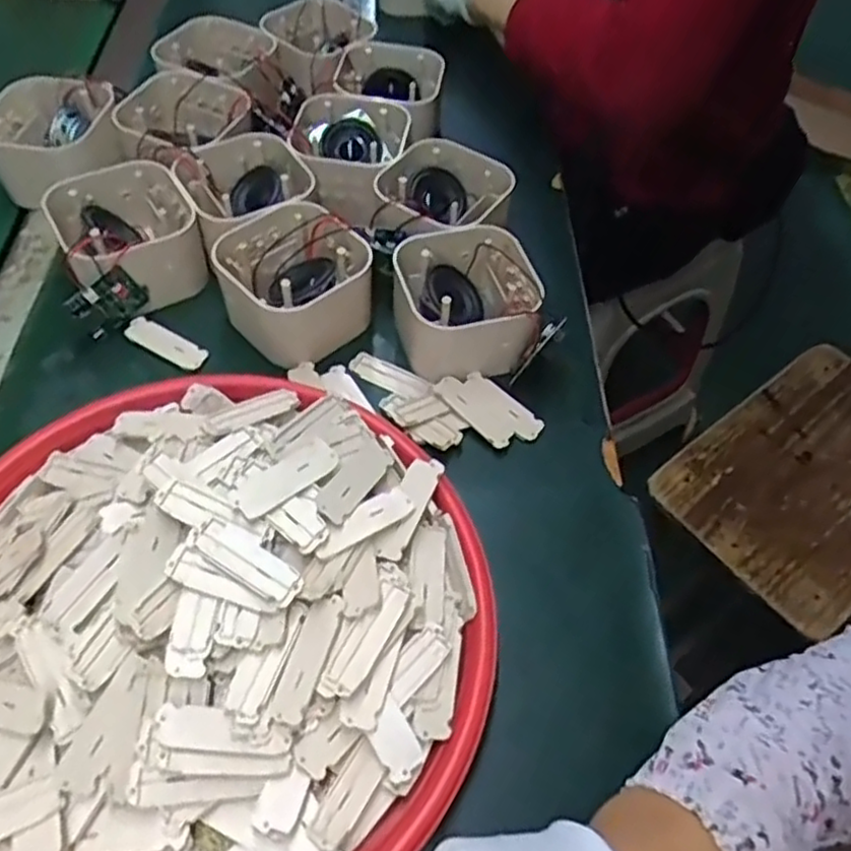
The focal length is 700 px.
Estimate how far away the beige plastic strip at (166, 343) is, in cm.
48.6
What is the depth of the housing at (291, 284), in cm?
48.6
